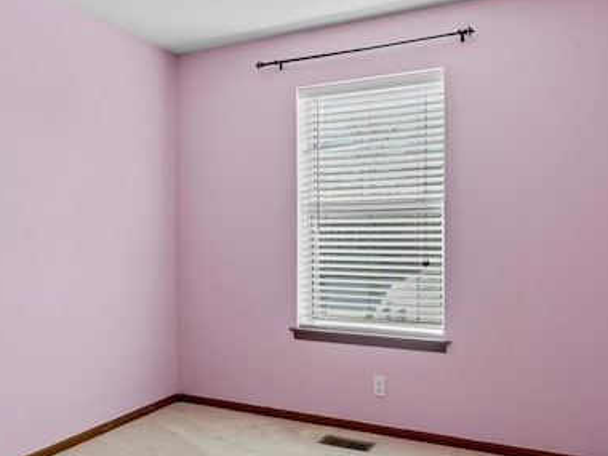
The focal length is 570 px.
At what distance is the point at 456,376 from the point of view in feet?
10.8

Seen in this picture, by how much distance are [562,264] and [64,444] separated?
291 cm

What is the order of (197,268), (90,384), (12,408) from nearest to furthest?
(12,408)
(90,384)
(197,268)

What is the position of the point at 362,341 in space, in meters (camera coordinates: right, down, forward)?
(0.36, 0.71, 3.56)

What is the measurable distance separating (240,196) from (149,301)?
97 cm

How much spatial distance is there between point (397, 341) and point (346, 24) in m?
1.99

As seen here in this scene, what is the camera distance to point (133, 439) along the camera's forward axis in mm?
3332

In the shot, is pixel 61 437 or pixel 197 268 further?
pixel 197 268

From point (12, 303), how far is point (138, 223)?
1.10 meters

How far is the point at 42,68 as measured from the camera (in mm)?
3110

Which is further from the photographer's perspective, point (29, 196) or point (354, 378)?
point (354, 378)

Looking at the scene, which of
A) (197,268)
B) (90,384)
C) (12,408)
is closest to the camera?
(12,408)

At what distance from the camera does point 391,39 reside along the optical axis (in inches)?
138

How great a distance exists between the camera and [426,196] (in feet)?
11.3

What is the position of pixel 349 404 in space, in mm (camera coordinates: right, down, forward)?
(283, 1110, 3587)

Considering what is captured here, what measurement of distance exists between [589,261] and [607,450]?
966 mm

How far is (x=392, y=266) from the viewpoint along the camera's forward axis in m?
3.55

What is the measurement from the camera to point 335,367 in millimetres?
3639

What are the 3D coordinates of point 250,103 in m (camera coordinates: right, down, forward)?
(-0.37, -0.85, 3.93)

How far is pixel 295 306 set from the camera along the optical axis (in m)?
3.78

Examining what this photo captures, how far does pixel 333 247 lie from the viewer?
374cm

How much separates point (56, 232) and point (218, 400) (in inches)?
65.2
